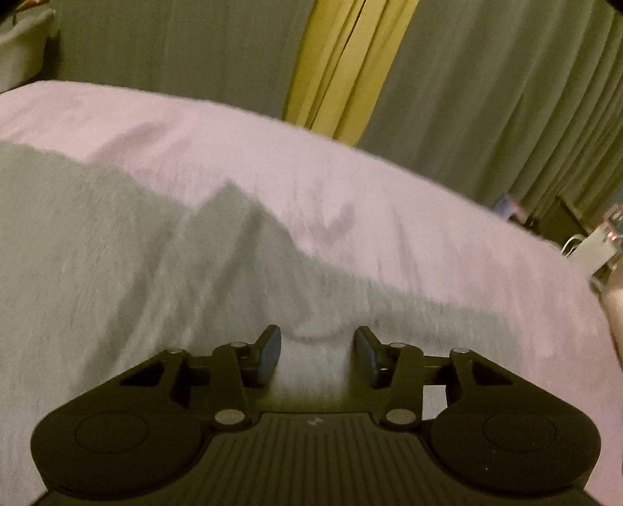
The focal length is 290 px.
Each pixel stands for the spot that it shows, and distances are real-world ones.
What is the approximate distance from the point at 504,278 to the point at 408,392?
28.3 centimetres

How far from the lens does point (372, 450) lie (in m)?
0.048

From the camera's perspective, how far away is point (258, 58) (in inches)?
33.45

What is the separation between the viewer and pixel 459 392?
0.067 m

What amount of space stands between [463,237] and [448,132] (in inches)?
36.73

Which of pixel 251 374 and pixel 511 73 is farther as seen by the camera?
pixel 511 73

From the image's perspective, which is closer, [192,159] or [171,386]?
[171,386]

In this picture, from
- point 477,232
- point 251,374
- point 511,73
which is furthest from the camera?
point 511,73

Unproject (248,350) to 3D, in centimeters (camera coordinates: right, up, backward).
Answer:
(-2.5, -3.0, -10.1)

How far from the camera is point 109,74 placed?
849 mm

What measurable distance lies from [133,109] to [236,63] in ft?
2.761

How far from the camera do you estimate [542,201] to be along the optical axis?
3.627 ft

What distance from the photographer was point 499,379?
0.230ft

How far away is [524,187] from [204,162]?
1.381m

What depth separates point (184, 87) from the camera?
3.068 feet

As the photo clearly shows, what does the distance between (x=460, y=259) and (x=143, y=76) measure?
1.358 m

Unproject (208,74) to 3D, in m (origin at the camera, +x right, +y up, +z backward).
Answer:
(-0.429, 0.754, -0.900)

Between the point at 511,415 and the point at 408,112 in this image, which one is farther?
the point at 408,112

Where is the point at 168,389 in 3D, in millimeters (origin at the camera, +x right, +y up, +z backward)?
(-39, -32, -64)

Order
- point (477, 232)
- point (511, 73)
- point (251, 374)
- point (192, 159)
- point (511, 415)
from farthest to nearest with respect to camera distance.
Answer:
point (511, 73) > point (477, 232) > point (192, 159) > point (251, 374) > point (511, 415)

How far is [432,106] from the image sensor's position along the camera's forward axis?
36.86 inches

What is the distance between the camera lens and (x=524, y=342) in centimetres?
22.4

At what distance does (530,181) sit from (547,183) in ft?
0.379
